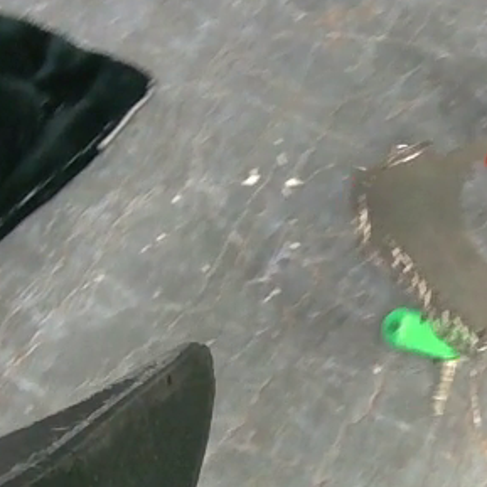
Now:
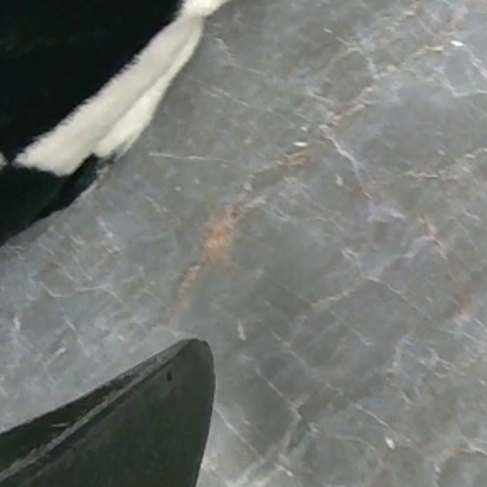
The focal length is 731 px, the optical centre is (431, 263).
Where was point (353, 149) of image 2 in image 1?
[34, 381]
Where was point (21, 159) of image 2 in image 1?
out of view
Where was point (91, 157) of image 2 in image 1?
out of view
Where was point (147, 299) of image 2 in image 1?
out of view
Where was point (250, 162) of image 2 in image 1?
out of view
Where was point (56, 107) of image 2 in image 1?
out of view
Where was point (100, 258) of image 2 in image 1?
out of view
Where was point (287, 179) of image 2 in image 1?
out of view
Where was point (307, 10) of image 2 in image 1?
out of view
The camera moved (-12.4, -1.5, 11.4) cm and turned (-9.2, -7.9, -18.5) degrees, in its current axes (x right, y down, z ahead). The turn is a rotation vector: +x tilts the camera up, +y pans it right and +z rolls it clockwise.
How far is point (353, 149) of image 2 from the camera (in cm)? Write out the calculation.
Match in image 1: (34, 381)
Lens distortion: small
With the camera's turn undone = (34, 381) rotated by (9.2, 7.9, 18.5) degrees = (157, 153)
Shift in x = 157 - 353 = -196 px
Pixels from centre = 157 - 431 = -274 px
Depth = (focal length · move right - pixels from centre · move ahead) / shift = (731 · (-12.4) - (-274) · 11.4) / (-196) = (-9064.4 - (-3123.6)) / (-196) = -5940.8 / (-196) = 30.3 cm
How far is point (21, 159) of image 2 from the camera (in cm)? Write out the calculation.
Match in image 1: out of view, so can't triangulate
Estimated depth ≈ 20.5 cm
